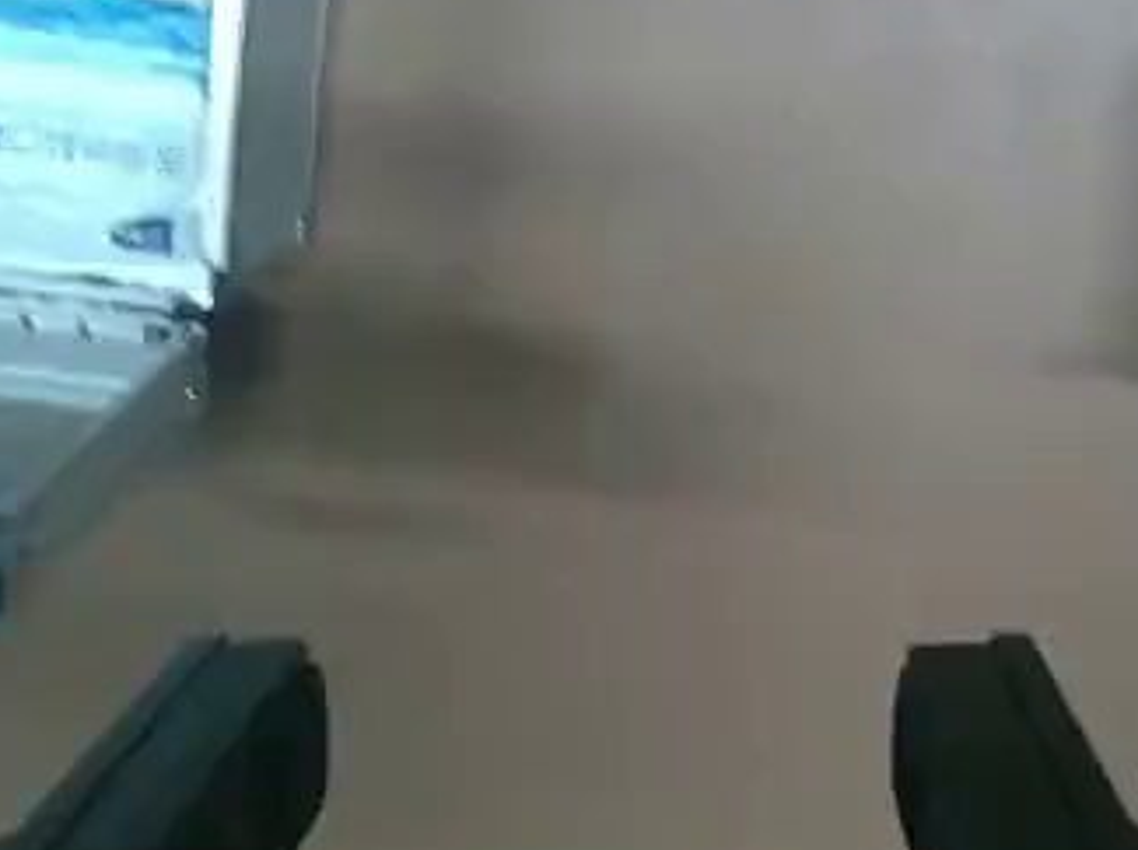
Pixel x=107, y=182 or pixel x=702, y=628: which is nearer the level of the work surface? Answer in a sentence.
It's pixel x=702, y=628.

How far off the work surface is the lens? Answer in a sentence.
It's 60.3 centimeters up.

